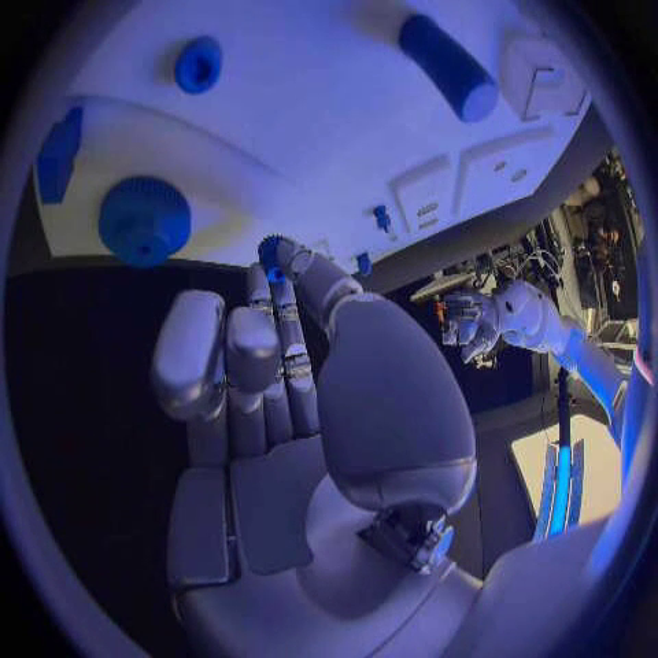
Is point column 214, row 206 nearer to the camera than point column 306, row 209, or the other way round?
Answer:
Point column 214, row 206.
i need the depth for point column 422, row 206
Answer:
155 millimetres.
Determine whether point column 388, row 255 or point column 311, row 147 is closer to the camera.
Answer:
Point column 311, row 147.
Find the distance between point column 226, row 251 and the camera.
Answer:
150 millimetres.
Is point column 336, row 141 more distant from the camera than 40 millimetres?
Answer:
Yes.
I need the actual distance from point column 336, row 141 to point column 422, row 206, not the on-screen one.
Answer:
119 millimetres.
